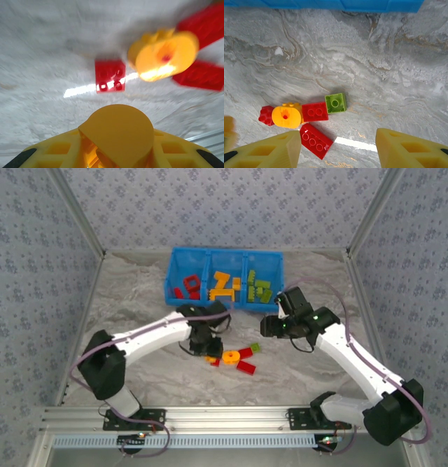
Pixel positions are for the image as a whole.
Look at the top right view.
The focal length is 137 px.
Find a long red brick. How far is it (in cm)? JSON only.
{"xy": [315, 140], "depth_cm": 24.3}
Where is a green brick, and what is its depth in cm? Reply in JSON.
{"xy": [336, 102], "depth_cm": 23.9}
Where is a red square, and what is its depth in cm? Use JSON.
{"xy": [315, 111], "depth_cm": 24.4}
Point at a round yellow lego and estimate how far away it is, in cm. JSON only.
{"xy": [286, 116], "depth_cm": 25.0}
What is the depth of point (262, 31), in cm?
30.2
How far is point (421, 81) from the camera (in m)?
0.216
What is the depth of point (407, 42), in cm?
22.1
